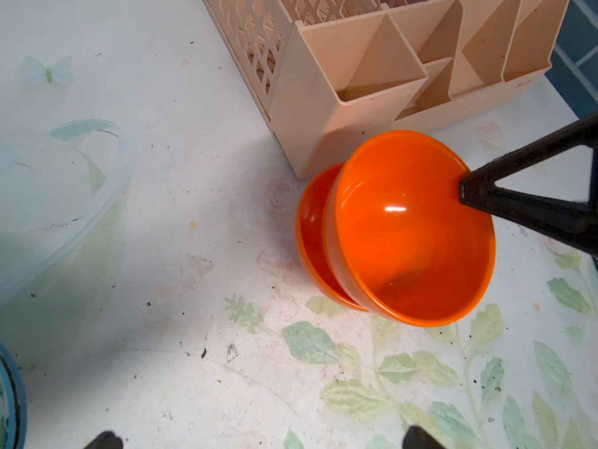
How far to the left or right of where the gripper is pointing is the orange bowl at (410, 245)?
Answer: 4.3 inches right
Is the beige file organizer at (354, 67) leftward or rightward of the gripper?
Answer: right
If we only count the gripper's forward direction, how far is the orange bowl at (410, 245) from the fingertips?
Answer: ~5.4 inches
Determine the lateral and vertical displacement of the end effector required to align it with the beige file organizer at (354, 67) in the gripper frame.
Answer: 3.1 inches right, 4.3 inches up
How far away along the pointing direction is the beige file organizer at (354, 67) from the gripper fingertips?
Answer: ~9.1 inches
